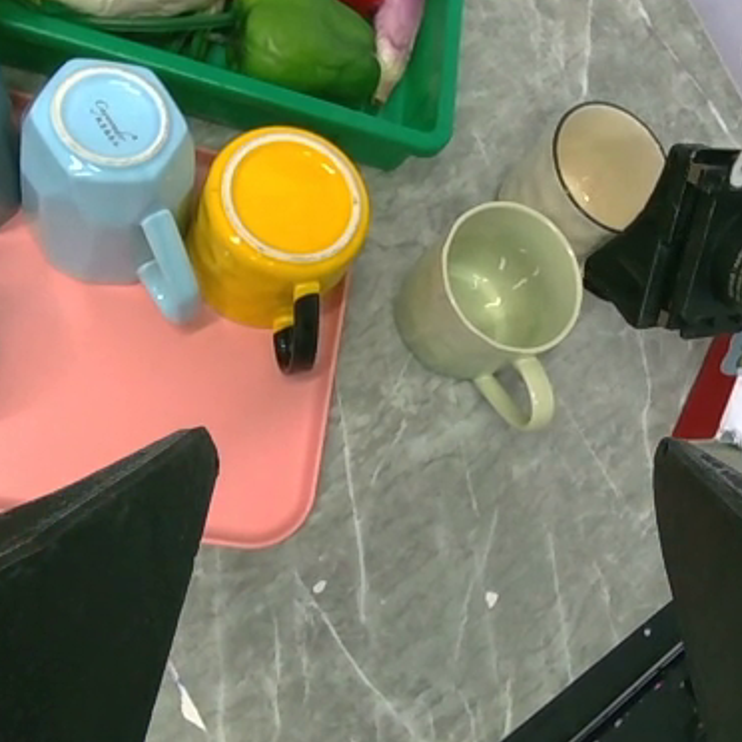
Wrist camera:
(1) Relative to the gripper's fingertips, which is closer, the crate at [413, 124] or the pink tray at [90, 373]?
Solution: The pink tray.
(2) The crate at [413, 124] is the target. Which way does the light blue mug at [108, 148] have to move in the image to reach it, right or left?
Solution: Right.
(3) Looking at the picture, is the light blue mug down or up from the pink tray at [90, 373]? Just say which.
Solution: Up.
